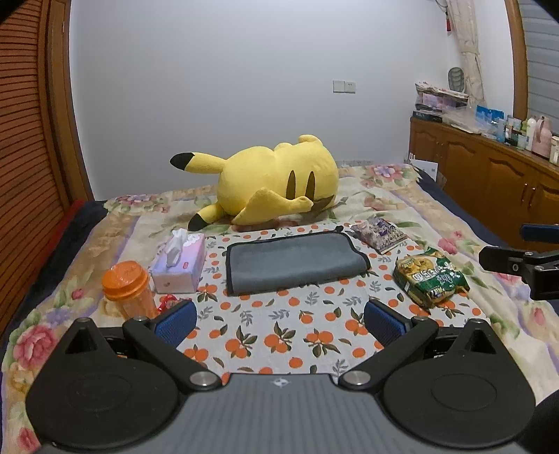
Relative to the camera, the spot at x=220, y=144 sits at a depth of 170.5 cm.
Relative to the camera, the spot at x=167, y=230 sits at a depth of 80.2 cm.
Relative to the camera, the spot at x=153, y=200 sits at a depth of 98.0 cm.
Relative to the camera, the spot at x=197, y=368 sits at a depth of 6.3 cm.
